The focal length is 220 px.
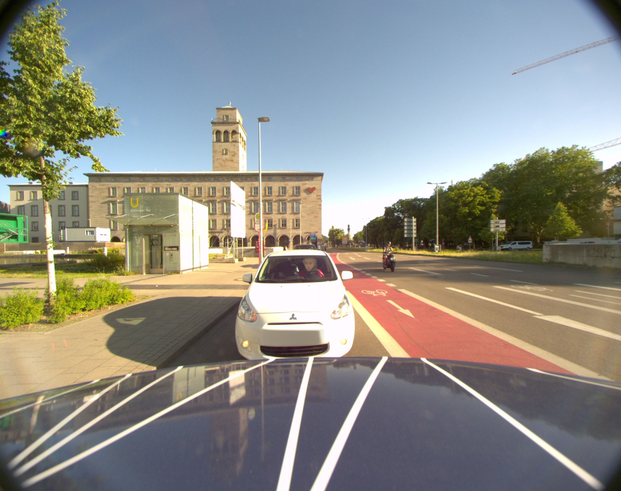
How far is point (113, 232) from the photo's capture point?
5519 cm

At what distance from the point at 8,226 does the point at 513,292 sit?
7695 centimetres

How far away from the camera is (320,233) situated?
56.2 m

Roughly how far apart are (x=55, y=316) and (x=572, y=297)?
41.4ft

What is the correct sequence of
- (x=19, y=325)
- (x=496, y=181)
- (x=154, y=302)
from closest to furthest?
(x=19, y=325) → (x=154, y=302) → (x=496, y=181)

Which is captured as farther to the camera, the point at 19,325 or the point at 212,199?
the point at 212,199

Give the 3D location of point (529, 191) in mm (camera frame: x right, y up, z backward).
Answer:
(51036, 13087, -51039)

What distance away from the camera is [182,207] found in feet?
38.3

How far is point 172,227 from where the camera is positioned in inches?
442

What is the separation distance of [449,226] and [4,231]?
319ft

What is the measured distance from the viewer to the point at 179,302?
626 centimetres

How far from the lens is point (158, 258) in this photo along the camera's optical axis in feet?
38.5

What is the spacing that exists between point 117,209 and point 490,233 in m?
83.6

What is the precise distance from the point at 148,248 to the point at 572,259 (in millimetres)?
22042

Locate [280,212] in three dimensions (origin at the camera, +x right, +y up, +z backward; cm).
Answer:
(-803, 921, -5591)

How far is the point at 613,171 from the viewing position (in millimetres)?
50560

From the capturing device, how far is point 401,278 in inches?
397

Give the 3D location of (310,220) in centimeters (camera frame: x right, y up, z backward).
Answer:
(-24, 698, -5607)

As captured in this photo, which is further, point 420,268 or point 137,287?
point 420,268

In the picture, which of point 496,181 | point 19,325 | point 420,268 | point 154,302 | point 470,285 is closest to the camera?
point 19,325

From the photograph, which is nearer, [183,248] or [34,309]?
[34,309]

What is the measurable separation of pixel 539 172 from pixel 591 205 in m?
12.0

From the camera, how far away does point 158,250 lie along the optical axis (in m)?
11.8
